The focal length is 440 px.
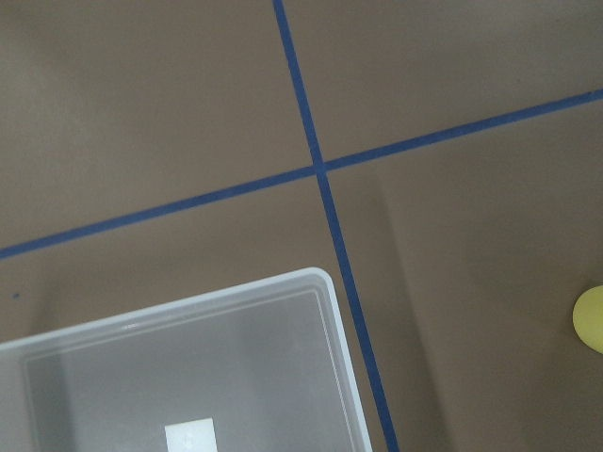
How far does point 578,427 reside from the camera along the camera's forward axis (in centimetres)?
38.0

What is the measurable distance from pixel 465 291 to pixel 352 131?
0.603ft

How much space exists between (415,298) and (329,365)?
9.9cm

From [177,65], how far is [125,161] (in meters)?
0.111

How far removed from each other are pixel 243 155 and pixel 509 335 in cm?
29.8

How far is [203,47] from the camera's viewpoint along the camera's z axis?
0.445 meters

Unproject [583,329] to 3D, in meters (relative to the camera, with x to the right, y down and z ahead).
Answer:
(0.244, 0.087, 0.379)

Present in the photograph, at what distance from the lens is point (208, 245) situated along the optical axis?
42.1 cm

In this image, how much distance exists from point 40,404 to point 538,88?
561mm

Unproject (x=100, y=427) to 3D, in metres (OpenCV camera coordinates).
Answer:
(-0.187, 0.185, 0.405)

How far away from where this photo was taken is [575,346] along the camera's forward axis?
0.389 m

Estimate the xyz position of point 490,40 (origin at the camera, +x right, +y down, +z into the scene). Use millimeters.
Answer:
(184, -184, 426)

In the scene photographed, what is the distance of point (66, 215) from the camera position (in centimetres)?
43.3

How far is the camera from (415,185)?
0.415 metres

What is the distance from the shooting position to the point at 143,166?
1.424 feet

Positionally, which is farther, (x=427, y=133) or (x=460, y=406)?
(x=427, y=133)

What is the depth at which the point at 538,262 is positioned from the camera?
15.74 inches

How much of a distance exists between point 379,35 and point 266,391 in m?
0.359

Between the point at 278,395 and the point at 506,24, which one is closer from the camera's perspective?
the point at 278,395

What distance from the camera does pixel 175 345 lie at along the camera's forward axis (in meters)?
0.410

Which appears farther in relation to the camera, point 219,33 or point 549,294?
point 219,33
